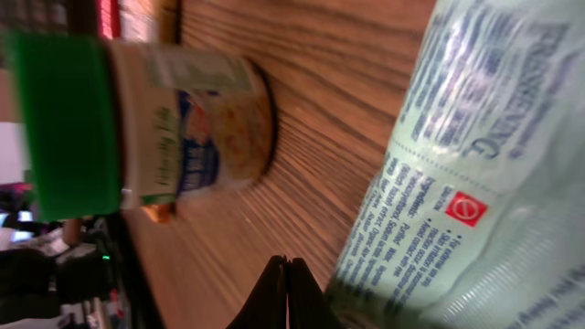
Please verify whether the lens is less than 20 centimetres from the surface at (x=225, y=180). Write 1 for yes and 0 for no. 1
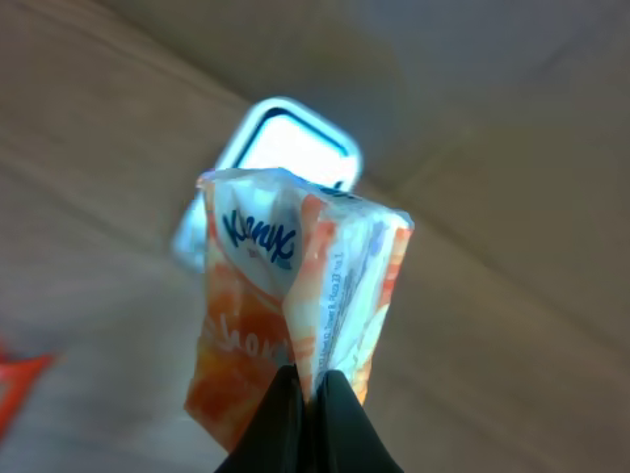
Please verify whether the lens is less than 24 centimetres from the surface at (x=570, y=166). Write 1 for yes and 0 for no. 0
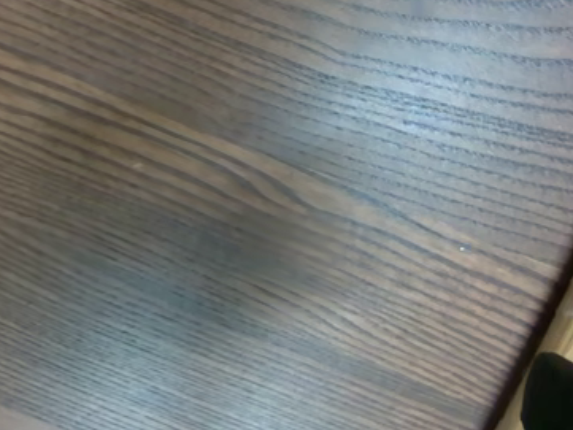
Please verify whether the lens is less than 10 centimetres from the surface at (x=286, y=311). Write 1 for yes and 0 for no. 0
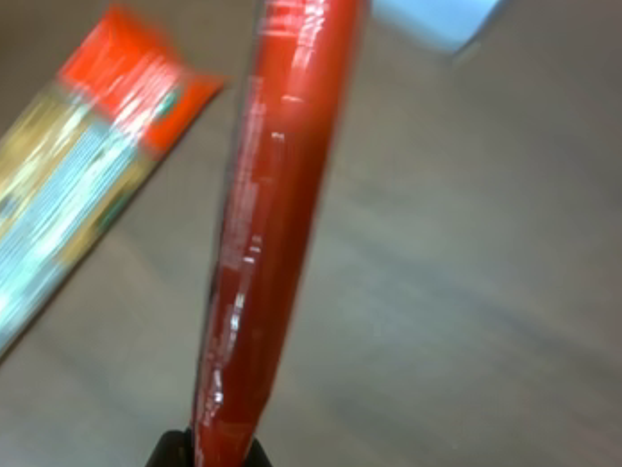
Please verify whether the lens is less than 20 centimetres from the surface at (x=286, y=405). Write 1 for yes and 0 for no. 0
